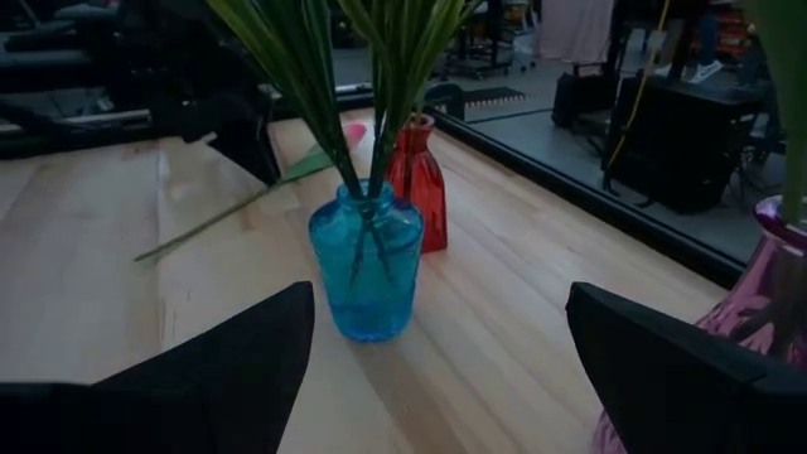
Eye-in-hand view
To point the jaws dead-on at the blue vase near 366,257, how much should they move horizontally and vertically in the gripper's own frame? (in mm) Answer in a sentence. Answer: Move 34 millimeters left and 43 millimeters down.
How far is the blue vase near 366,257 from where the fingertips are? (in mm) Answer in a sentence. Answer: It measures 132 millimeters.
